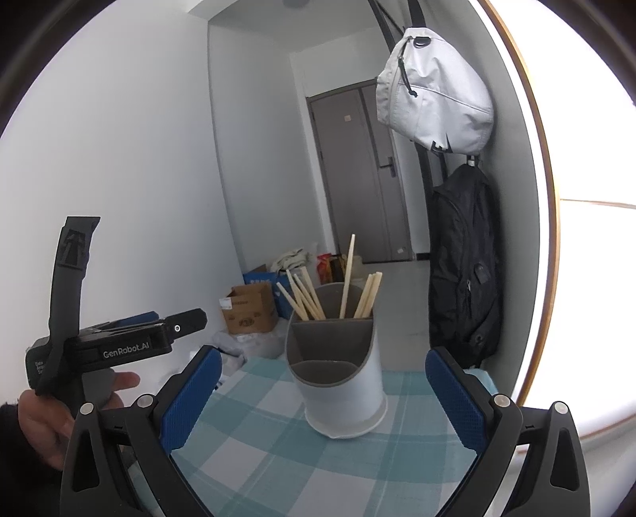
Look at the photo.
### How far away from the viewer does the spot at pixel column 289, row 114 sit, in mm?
2083 millimeters.

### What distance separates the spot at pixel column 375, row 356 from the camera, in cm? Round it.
26 centimeters.

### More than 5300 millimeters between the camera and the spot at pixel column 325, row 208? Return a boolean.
False

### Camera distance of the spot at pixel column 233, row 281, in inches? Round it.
56 inches.

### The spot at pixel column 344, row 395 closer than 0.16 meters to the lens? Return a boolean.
False

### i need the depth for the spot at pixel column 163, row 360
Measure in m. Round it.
0.92 meters.

